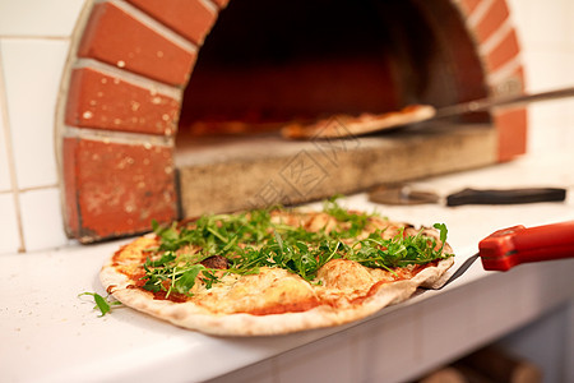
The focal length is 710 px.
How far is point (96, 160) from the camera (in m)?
0.71
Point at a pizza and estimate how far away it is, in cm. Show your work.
Pixel: (276, 268)
Edges: (102, 281), (452, 258)
Apparent size = sqrt((452 - 102)^2 + (281 - 258)^2) = 351 px
Physical size: about 28.1 cm
Depth = focal length * physical size / apparent size = 710 * 28.1 / 351 = 56.8 cm
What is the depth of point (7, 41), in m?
0.69
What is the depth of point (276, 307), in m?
0.51
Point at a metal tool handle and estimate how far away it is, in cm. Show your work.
Pixel: (505, 195)
Edges: (447, 198), (565, 193)
Apparent size = sqrt((565 - 447)^2 + (198 - 193)^2) = 118 px
Physical size: about 13.4 cm
Depth = focal length * physical size / apparent size = 710 * 13.4 / 118 = 80.6 cm
